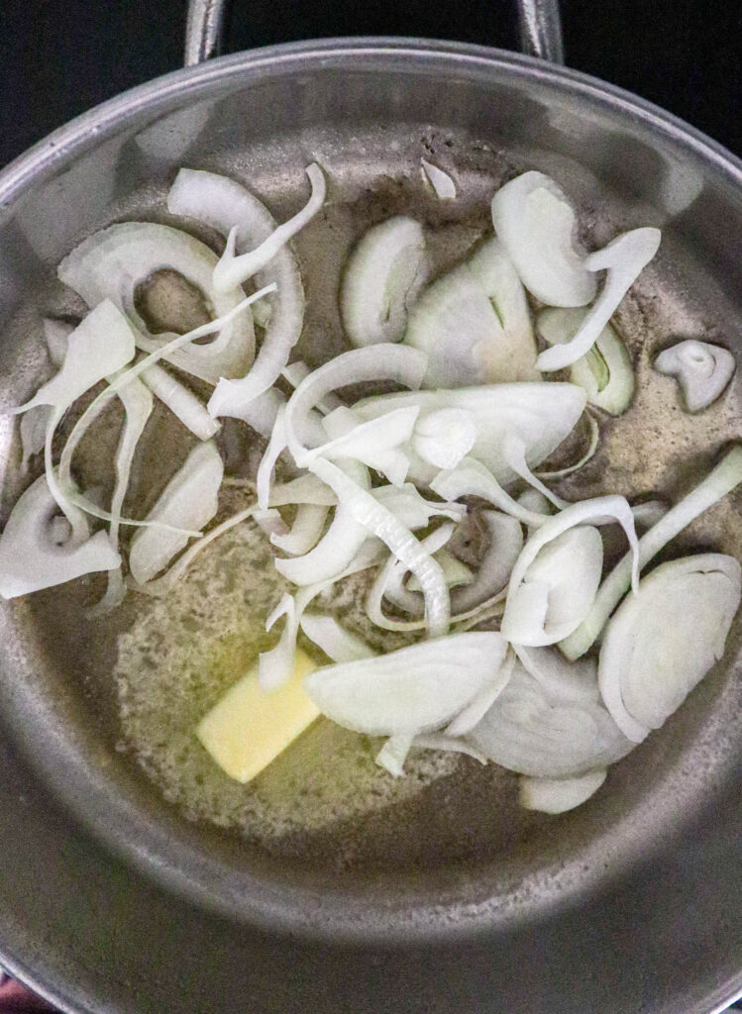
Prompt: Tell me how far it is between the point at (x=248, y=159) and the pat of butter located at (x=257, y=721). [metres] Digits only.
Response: 0.189

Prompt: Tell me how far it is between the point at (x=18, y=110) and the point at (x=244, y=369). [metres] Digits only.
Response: 0.119

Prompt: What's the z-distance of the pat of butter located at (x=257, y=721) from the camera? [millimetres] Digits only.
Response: 439

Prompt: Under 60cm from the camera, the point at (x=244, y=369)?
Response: Yes

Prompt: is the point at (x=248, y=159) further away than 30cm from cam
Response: Yes

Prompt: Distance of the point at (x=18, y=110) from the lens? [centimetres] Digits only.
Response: 44.4

